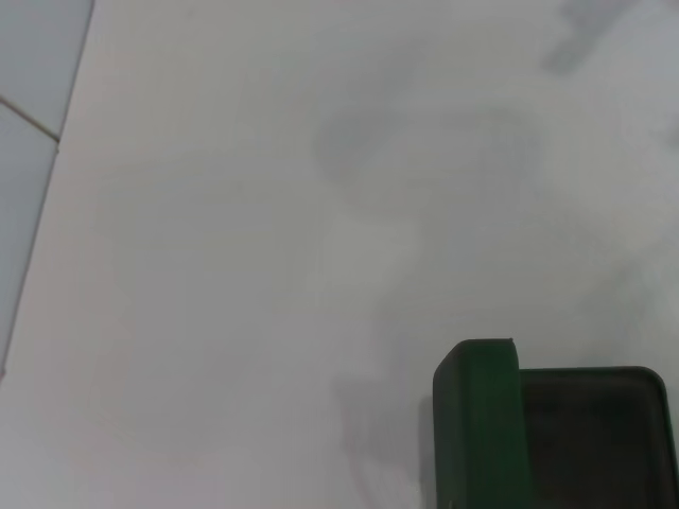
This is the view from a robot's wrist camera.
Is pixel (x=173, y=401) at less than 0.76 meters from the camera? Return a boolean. true
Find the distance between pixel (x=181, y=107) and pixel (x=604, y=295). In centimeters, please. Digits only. 25.6
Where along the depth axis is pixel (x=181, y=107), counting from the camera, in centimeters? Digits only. 38.7
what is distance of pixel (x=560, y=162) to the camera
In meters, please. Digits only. 0.300
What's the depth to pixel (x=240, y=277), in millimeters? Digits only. 336
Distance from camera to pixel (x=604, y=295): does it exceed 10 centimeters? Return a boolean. true
